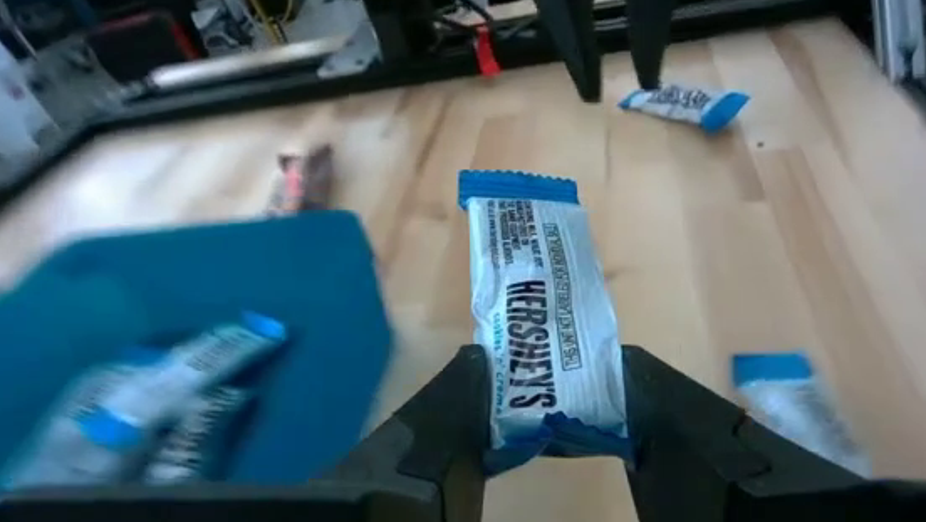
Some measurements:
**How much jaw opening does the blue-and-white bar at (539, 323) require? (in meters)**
The real-world width of the blue-and-white bar at (539, 323) is close to 0.03m.

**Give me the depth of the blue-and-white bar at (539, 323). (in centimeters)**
Relative to the camera, the blue-and-white bar at (539, 323) sits at a depth of 11cm.

